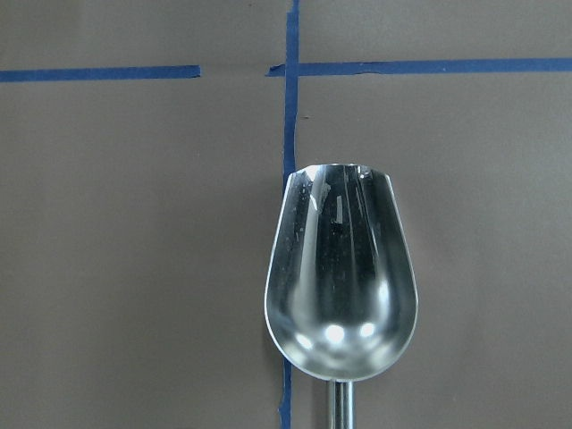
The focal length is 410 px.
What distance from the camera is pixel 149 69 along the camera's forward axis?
0.330 meters

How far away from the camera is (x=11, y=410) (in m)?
0.326

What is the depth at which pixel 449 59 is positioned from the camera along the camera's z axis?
309 mm

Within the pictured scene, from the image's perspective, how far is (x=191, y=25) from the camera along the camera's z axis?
328mm

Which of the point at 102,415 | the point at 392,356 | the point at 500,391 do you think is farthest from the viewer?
the point at 102,415

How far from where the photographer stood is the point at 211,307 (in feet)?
1.040

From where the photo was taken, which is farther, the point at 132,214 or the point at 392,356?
the point at 132,214

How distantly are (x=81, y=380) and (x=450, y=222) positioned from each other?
0.307 m

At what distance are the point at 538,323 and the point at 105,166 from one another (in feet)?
1.137

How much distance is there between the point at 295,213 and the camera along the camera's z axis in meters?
0.291

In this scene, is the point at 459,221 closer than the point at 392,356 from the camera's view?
No

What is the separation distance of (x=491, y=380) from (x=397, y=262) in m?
0.113

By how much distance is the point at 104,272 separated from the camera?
12.80 inches

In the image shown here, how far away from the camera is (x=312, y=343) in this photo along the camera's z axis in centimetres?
27.0

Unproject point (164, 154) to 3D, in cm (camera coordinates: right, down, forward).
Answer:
(-9.6, -4.6, 32.5)

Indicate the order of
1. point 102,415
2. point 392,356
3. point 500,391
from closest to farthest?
1. point 392,356
2. point 500,391
3. point 102,415

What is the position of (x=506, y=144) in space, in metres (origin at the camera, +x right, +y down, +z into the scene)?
(0.161, -0.051, 0.303)

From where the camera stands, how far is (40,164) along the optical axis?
33.3 cm

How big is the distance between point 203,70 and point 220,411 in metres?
0.264

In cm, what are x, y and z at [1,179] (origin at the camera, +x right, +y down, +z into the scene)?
(-23.3, -2.8, 33.5)

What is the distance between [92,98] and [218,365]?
0.768 feet

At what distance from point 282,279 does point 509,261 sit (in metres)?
0.166

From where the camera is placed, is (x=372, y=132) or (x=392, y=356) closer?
(x=392, y=356)
